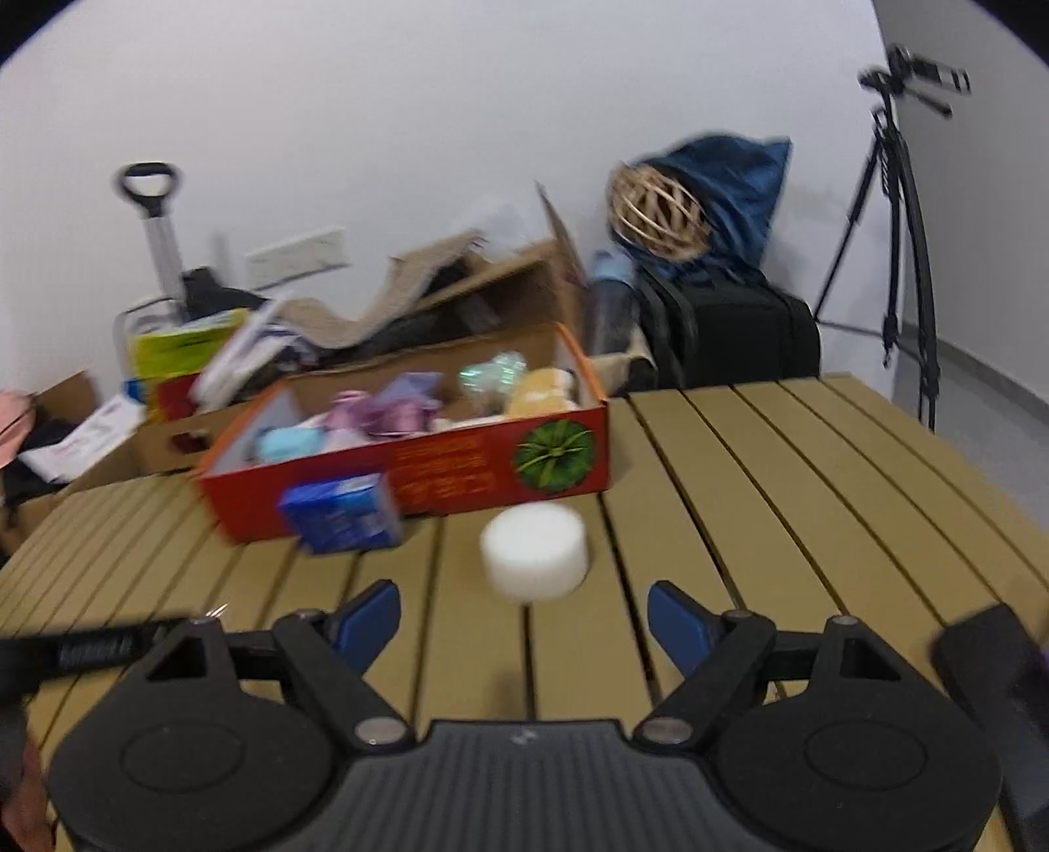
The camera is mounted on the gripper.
**Quick one: the white round sponge wider than 5 inches? Answer yes or no.**
No.

**Seen from the wrist camera, is moving the white round sponge toward the blue tissue pack a move to the right or to the left?**
Left.

**Along the camera's axes, how far is it from the red box seen at column 490, row 465 to the blue tissue pack seen at column 333, row 516 in each of left/right, up/down and forward/back?**
Left: 4.1 inches, down: 1.3 inches, back: 0.9 inches.

